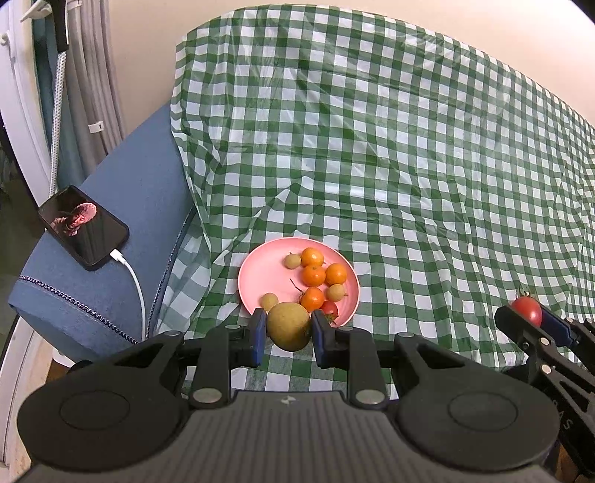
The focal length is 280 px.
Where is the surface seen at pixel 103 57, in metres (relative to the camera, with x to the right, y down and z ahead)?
(-0.647, -0.658, 0.616)

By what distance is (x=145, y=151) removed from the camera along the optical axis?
0.43m

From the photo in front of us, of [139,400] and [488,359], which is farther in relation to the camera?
[488,359]

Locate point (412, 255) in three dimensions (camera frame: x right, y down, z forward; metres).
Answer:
(0.255, 0.017, 0.537)

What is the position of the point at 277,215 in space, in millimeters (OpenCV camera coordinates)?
(-26, -66, 570)

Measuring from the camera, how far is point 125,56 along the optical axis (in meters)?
0.68

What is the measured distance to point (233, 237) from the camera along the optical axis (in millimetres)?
520

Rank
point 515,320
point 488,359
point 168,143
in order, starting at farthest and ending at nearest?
1. point 168,143
2. point 488,359
3. point 515,320

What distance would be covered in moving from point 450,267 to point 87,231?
0.64m

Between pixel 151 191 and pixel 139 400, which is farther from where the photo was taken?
pixel 151 191

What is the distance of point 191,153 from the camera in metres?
0.49

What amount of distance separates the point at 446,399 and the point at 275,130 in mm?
663

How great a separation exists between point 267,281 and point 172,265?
16.5 centimetres

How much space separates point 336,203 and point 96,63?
0.91m

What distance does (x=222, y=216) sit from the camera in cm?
53.9

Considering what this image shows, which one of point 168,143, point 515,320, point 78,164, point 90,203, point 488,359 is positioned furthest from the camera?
point 78,164

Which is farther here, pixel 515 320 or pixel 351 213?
pixel 351 213

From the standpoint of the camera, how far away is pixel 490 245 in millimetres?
567

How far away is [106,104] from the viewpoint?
72.2 centimetres

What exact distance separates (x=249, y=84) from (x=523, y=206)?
82.8 cm

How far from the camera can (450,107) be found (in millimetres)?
611

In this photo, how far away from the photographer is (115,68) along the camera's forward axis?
2.328ft

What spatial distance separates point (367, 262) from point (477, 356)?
28.2 cm
